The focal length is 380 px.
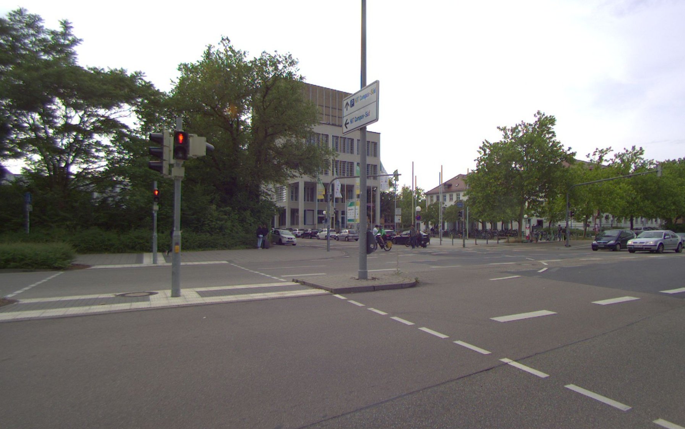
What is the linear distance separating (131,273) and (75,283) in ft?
7.09

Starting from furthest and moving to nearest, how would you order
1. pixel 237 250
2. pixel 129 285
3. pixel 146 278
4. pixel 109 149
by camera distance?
pixel 109 149, pixel 237 250, pixel 146 278, pixel 129 285

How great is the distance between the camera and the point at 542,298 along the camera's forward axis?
7250 mm

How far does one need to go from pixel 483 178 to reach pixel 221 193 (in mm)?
24563

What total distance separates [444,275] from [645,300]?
4324 millimetres

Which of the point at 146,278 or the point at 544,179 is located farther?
the point at 544,179

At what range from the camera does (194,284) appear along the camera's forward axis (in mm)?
8740

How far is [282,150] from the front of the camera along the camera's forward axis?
29902 mm

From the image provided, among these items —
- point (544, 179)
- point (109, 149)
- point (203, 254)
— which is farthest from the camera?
point (544, 179)

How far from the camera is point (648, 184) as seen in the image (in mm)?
48560

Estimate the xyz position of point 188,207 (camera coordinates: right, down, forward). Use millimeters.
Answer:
(-9939, -407, 24581)

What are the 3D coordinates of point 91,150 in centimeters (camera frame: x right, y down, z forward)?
(-1785, -436, 2733)

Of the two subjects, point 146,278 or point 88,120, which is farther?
point 88,120

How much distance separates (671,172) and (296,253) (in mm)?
67335

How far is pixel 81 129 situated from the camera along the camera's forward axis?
23580 millimetres

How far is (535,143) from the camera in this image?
34.6 metres

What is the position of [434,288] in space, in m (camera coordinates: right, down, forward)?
(2.02, 1.56, 8.17)

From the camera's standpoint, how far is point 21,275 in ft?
37.1

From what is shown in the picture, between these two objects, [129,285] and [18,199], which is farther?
[18,199]

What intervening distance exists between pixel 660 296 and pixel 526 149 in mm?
32694

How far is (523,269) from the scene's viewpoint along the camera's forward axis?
11.9m

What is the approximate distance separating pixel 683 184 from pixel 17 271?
8229cm

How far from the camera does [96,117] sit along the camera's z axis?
2579 cm
